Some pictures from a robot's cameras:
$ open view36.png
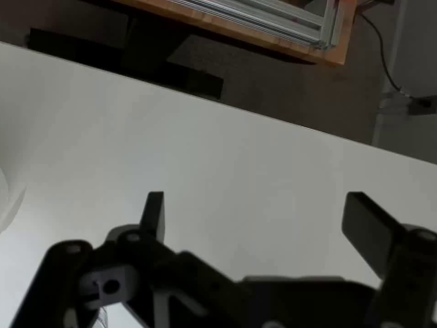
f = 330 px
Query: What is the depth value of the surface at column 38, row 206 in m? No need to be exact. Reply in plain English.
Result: In this image, the depth of the surface at column 38, row 206 is roughly 0.40m.
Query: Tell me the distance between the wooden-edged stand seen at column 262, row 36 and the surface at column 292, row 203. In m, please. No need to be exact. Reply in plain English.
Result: Measured point to point, the wooden-edged stand seen at column 262, row 36 and the surface at column 292, row 203 are 0.24m apart.
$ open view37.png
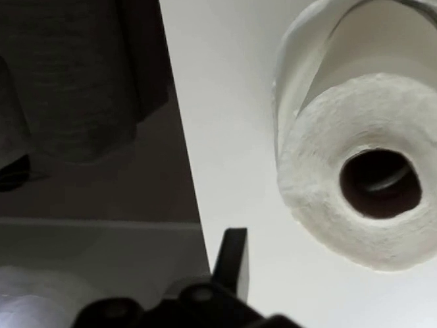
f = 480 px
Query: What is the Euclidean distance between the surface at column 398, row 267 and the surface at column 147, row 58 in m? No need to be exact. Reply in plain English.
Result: Straight-line distance, the surface at column 398, row 267 to the surface at column 147, row 58: 1.04m.
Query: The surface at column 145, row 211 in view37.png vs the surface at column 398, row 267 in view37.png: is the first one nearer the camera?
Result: No
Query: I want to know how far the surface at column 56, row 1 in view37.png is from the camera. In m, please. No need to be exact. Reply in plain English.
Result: The range from the camera to the surface at column 56, row 1 in view37.png is 0.95m.
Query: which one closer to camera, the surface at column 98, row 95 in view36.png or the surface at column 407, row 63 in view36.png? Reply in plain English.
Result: Depth-wise, of the surface at column 98, row 95 in view36.png and the surface at column 407, row 63 in view36.png, the nearer is the surface at column 98, row 95 in view36.png.
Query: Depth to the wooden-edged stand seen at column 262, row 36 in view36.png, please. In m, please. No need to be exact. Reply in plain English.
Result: By my estimate, the wooden-edged stand seen at column 262, row 36 in view36.png is 0.47m from the camera.
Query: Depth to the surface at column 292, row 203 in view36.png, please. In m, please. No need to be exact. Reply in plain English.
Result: The camera sees the surface at column 292, row 203 in view36.png at a depth of 0.51m.
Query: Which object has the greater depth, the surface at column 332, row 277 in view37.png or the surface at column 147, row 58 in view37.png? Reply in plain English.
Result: Of the surface at column 332, row 277 in view37.png and the surface at column 147, row 58 in view37.png, the more remote from the camera is the surface at column 147, row 58 in view37.png.
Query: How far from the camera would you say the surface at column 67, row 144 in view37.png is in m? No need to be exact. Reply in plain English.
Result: The camera is separated from the surface at column 67, row 144 in view37.png by 1.08m.
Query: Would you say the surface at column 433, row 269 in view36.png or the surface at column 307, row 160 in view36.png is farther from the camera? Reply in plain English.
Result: Of the two, the surface at column 433, row 269 in view36.png and the surface at column 307, row 160 in view36.png, the farther is the surface at column 307, row 160 in view36.png.
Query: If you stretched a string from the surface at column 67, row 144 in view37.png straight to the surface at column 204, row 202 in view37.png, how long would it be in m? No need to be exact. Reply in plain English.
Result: The distance of the surface at column 67, row 144 in view37.png from the surface at column 204, row 202 in view37.png is about 0.53m.
